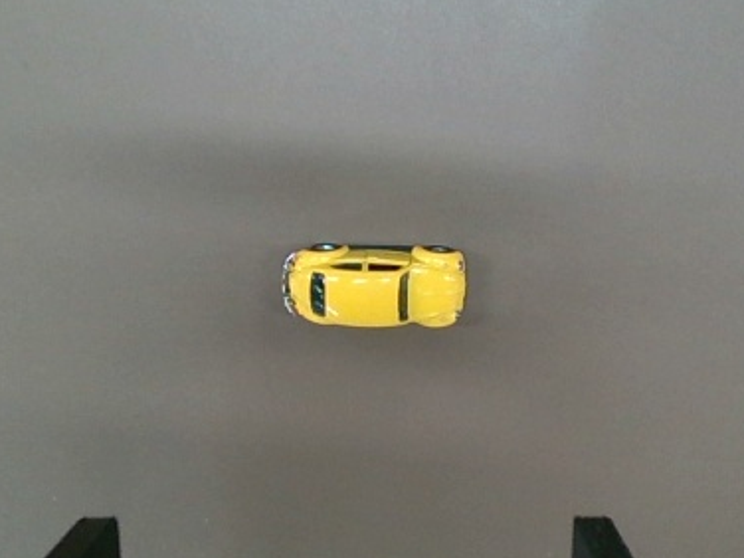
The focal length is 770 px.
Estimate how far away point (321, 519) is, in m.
0.519
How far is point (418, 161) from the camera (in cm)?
45.8
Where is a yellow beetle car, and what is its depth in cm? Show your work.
Pixel: (374, 287)
Edges: (281, 285), (465, 285)
Size in the image = 465 - 281 = 184 px
Physical size ≈ 10.9 cm
Distance from the camera = focal length * physical size / size in the image = 770 * 10.9 / 184 = 45.6 cm
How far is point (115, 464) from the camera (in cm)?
50.8
